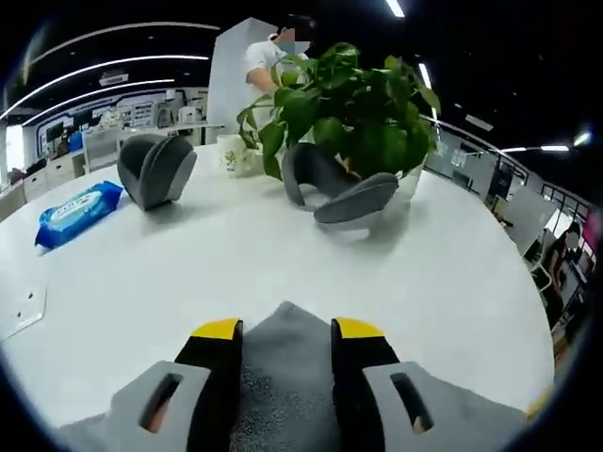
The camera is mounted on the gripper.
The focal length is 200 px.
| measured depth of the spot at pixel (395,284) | 172 millimetres |
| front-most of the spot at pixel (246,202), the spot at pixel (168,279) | the spot at pixel (168,279) |
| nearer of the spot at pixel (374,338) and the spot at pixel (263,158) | the spot at pixel (374,338) |
